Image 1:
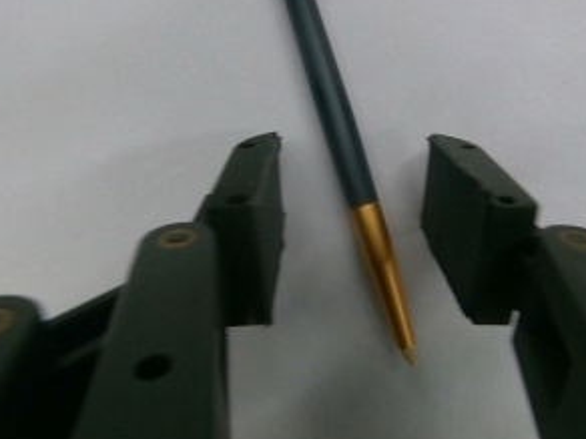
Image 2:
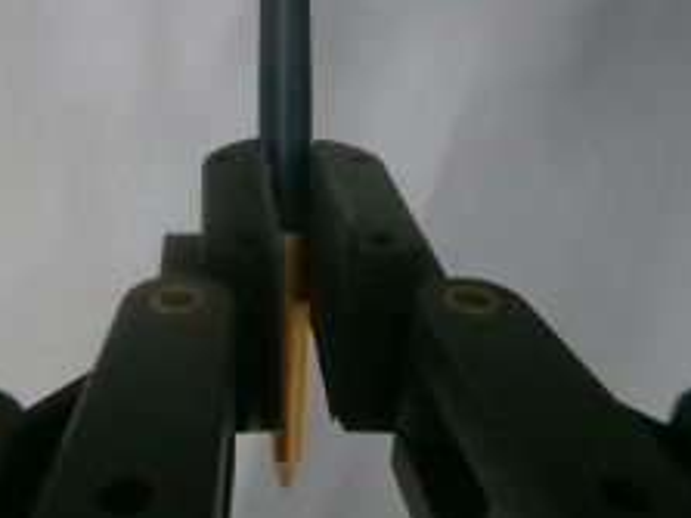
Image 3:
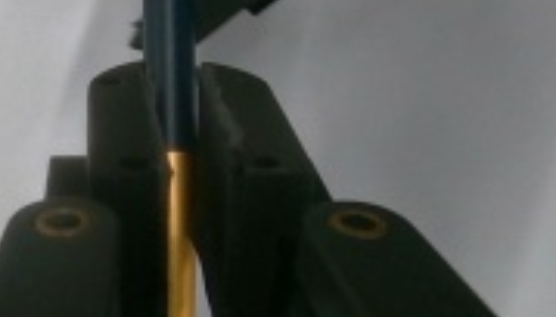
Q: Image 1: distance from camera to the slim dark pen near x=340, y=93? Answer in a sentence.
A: The slim dark pen near x=340, y=93 appears at a camera distance of 10.2cm.
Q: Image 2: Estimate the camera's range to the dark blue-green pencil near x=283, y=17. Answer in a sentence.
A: The distance from the camera to the dark blue-green pencil near x=283, y=17 is 9.4cm.
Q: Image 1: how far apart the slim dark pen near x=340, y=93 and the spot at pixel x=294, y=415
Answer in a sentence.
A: The Euclidean distance from the slim dark pen near x=340, y=93 to the spot at pixel x=294, y=415 measures 7.9cm.
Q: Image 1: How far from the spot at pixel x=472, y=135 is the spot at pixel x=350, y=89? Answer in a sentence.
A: Measured in 3D, the distance from the spot at pixel x=350, y=89 to the spot at pixel x=472, y=135 is 3.2cm.
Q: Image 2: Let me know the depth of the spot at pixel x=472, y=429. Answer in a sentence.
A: The spot at pixel x=472, y=429 lies at roughly 6.2cm from the camera.
